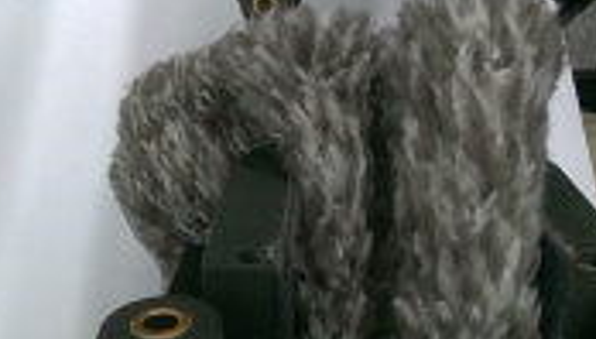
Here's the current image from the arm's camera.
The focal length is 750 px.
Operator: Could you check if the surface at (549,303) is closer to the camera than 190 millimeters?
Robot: Yep.
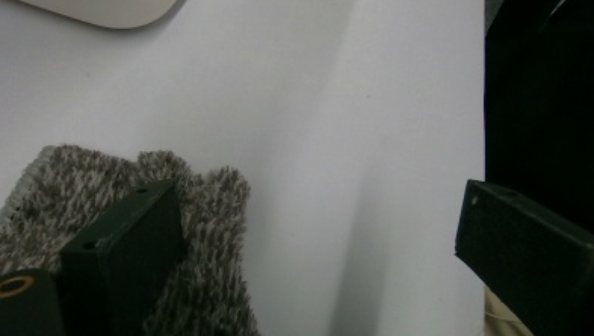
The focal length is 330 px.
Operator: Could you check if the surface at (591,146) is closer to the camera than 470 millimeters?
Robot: Yep.
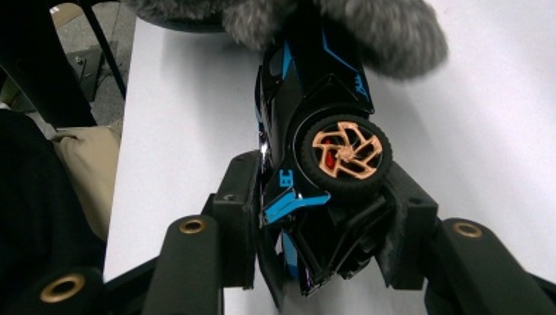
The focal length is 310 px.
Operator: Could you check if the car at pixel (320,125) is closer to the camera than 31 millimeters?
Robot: Nope.
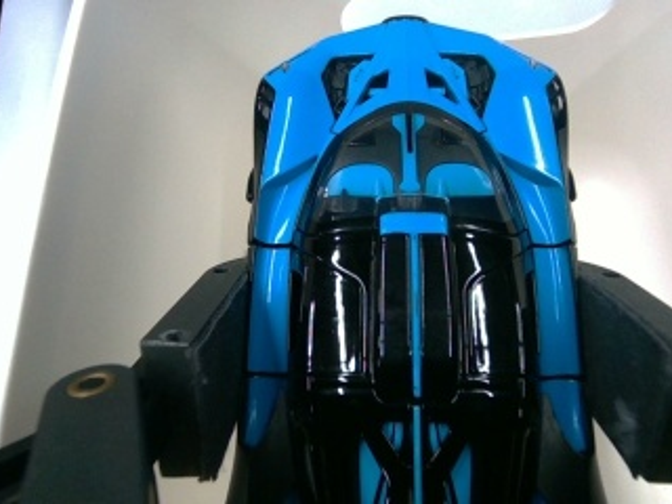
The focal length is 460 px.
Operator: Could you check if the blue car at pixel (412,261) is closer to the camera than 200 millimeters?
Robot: Yep.
